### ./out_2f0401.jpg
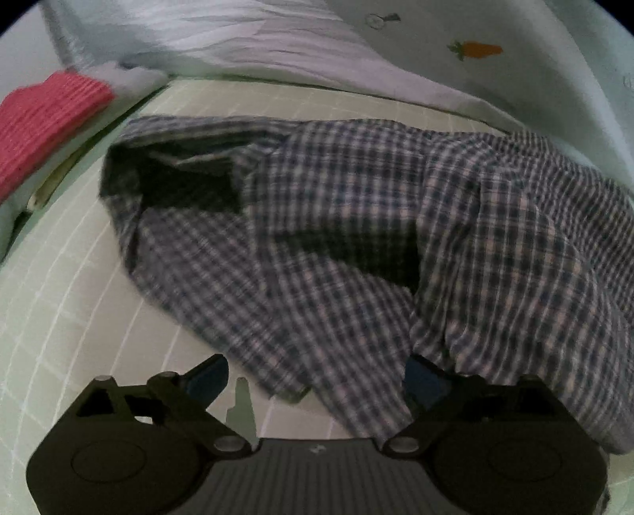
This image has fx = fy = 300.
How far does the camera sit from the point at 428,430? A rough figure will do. 6cm
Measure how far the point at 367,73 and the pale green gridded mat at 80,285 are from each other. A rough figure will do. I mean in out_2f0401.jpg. 40cm
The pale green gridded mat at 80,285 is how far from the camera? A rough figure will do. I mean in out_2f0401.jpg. 17cm
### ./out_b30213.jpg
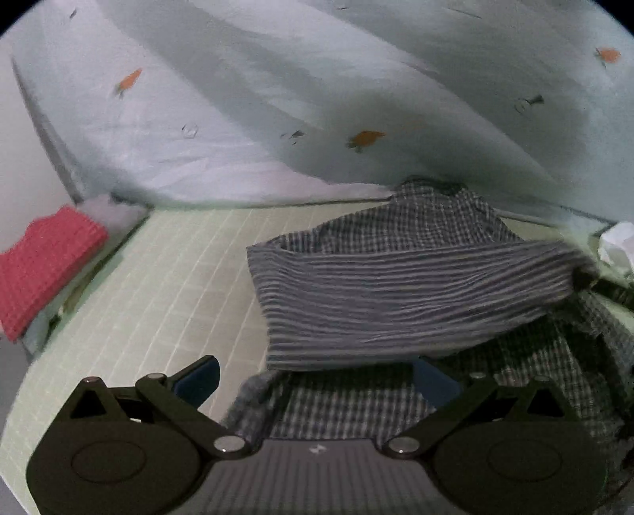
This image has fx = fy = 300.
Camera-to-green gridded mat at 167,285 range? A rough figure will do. 39cm
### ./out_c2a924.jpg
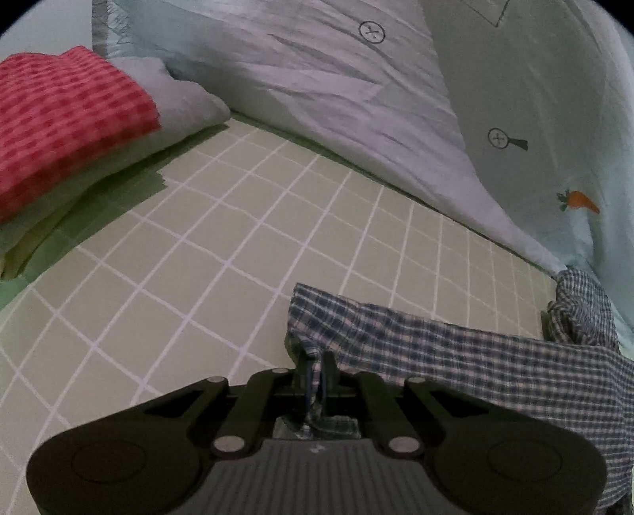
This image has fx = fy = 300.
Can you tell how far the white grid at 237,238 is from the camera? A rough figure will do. 25cm
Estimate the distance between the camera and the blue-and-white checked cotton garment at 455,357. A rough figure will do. 23cm
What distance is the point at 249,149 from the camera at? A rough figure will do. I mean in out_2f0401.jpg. 18cm
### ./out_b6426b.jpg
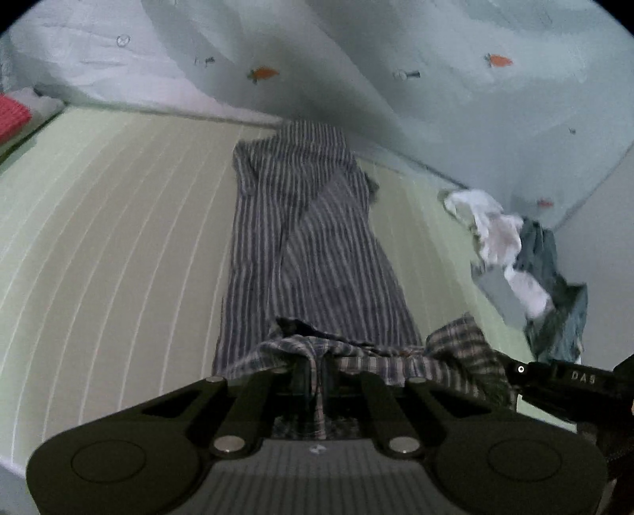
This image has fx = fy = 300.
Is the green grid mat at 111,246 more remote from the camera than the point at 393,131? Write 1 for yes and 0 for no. 0
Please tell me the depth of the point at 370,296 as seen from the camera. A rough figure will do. 39cm
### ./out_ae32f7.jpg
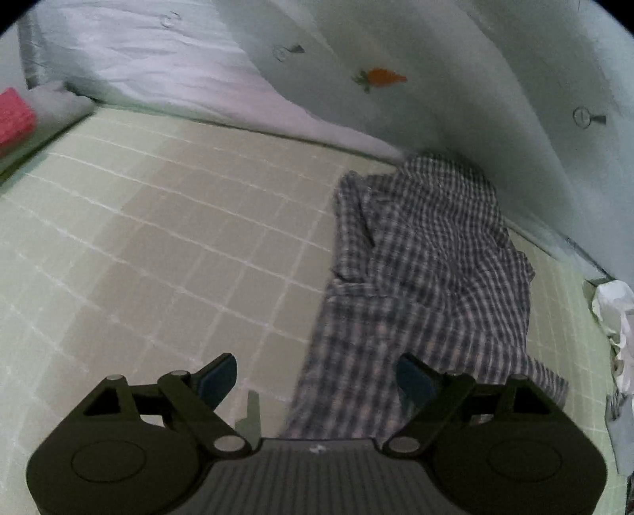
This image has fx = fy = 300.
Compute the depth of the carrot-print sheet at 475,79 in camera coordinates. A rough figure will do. 25cm
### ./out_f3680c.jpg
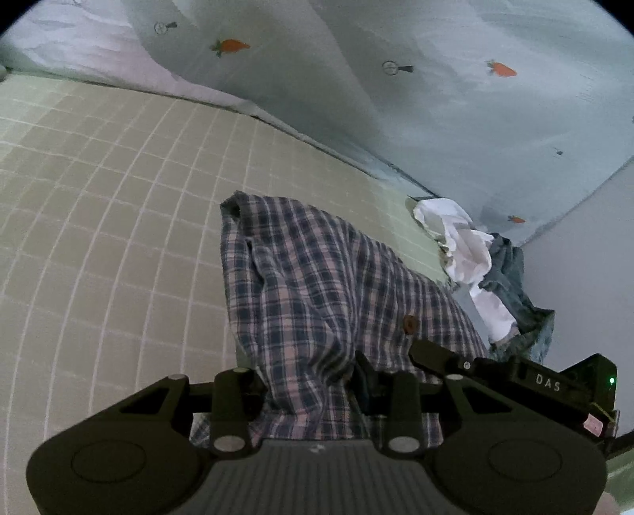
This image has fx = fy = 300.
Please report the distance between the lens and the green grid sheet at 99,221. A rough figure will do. 25cm
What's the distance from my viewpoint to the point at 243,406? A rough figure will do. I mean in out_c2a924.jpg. 8cm
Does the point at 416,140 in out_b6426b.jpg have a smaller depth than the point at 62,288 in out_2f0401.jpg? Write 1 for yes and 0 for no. 0
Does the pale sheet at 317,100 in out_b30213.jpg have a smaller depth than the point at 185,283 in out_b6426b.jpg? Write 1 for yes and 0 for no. 0
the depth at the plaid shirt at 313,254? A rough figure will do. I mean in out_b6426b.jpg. 39cm
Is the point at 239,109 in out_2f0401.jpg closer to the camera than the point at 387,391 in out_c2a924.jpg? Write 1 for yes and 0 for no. 0
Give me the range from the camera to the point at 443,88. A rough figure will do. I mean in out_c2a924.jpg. 24cm
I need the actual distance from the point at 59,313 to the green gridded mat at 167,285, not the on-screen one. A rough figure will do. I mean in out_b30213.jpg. 21cm
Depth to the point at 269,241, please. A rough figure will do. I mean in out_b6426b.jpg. 37cm
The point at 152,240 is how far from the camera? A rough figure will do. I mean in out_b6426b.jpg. 34cm
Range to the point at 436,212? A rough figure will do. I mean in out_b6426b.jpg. 66cm
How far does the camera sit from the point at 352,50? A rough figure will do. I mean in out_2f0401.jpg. 31cm
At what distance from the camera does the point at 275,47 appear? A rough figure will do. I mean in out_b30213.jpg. 33cm
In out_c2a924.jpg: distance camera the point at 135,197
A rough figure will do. 24cm
